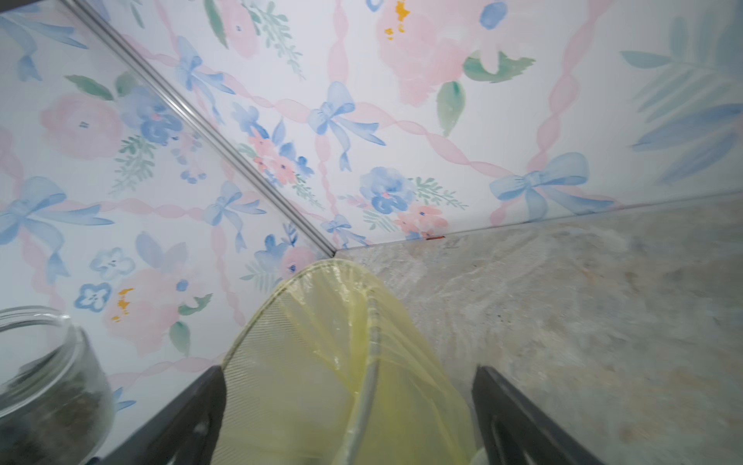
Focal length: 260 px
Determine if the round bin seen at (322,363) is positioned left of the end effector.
Yes
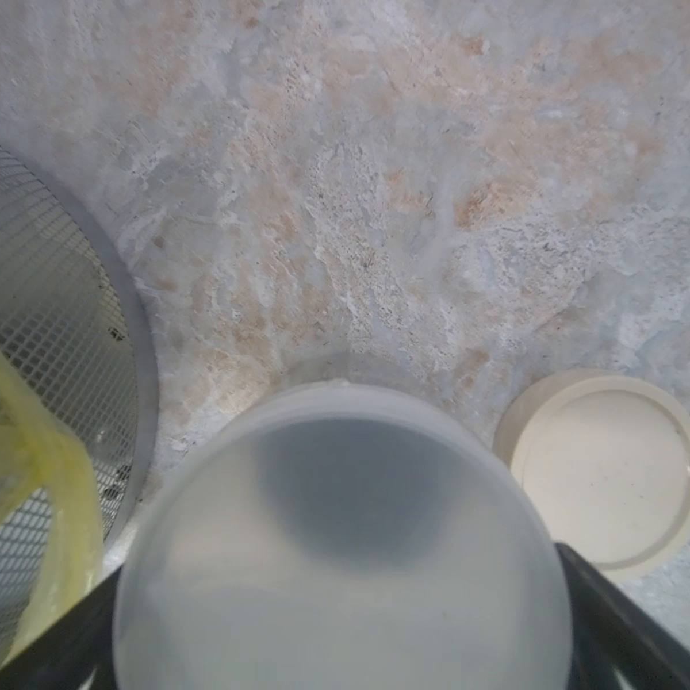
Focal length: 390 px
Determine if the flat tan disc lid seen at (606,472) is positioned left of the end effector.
No
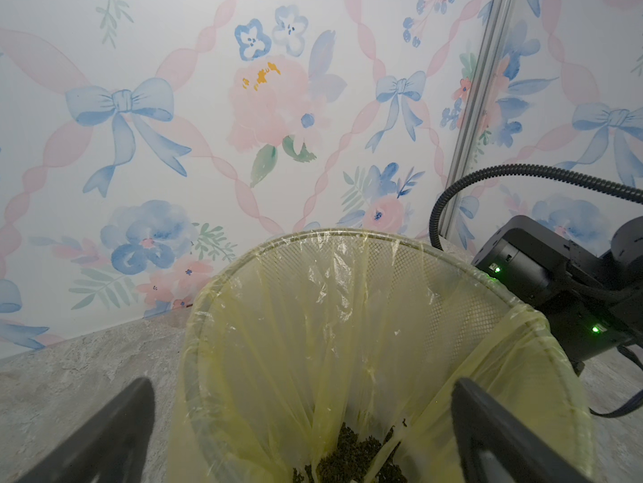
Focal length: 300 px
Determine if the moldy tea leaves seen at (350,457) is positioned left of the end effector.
No
